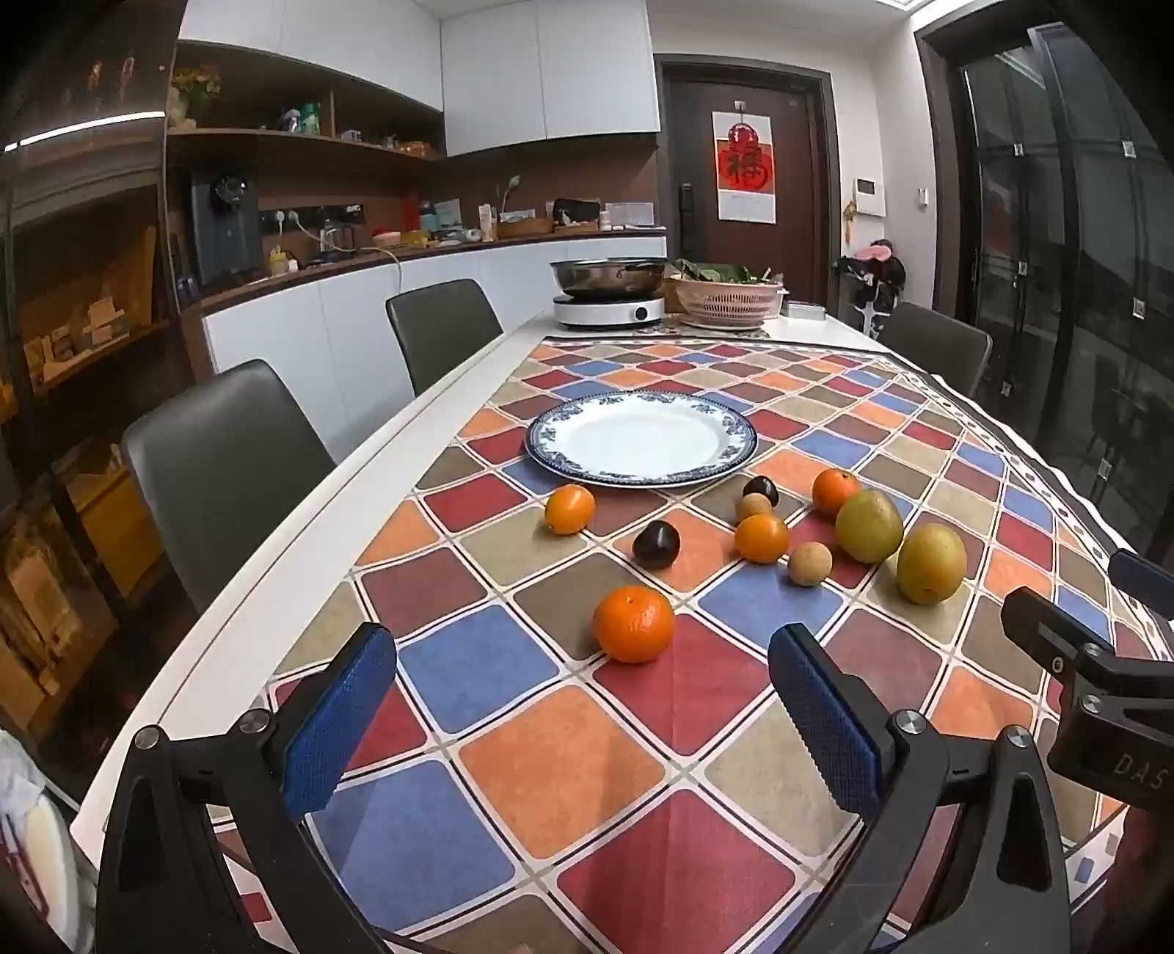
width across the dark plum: 3 cm
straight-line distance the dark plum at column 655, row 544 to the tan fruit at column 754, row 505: 8 cm
